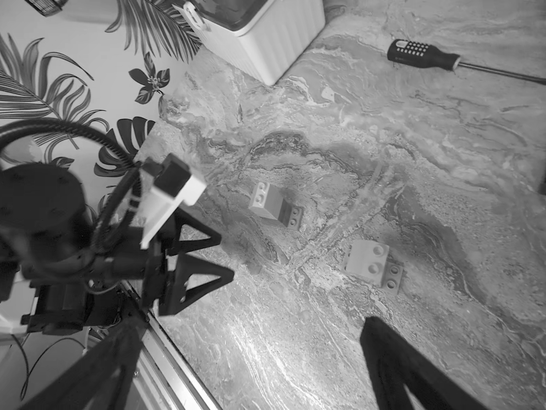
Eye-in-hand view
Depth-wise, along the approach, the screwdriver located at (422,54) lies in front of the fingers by 33 centimetres.
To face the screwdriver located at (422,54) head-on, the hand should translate 24 centimetres right and 12 centimetres up.
